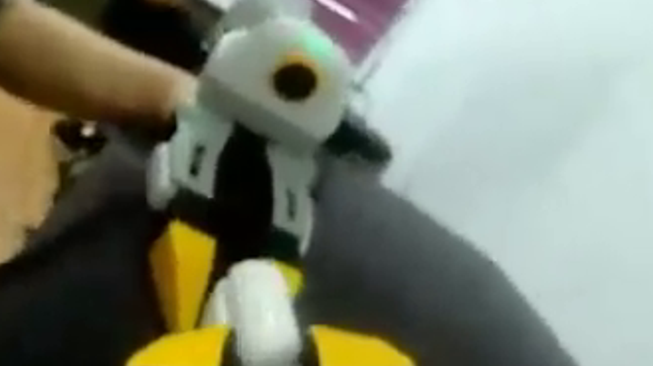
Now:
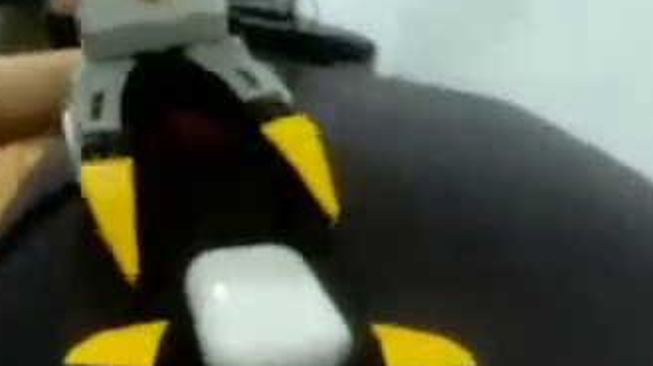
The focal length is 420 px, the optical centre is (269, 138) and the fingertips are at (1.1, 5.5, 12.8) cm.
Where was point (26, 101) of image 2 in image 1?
[107, 88]
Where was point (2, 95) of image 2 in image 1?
[81, 69]
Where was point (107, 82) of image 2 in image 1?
[210, 137]
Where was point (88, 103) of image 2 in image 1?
[189, 151]
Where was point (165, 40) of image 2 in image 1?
[264, 128]
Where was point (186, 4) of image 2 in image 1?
[306, 121]
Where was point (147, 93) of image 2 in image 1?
[230, 169]
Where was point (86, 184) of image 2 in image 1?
[174, 240]
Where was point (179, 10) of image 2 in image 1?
[296, 119]
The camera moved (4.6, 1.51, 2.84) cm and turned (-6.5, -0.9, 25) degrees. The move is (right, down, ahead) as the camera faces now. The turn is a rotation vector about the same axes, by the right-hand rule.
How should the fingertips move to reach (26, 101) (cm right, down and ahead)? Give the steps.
In image 1: (107, 88)
Lens distortion: too large to triangulate
Depth ≈ 26.9 cm
Right of the camera ≈ -17.7 cm
Down from the camera ≈ -2.6 cm
From the fingertips = (right, down, depth) - fingertips = (-17.7, -2.6, 26.9) - (1.1, 5.5, 12.8) = (-18.8, -8.1, 14.1) cm
Between the fingers? no
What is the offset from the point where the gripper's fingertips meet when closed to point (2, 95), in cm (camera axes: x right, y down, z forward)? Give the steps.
In image 1: (81, 69)
Lens distortion: too large to triangulate
Depth ≈ 26.0 cm
Right of the camera ≈ -19.4 cm
Down from the camera ≈ -3.1 cm
From the fingertips = (right, down, depth) - fingertips = (-19.4, -3.1, 26.0) - (1.1, 5.5, 12.8) = (-20.5, -8.6, 13.2) cm
Between the fingers? no
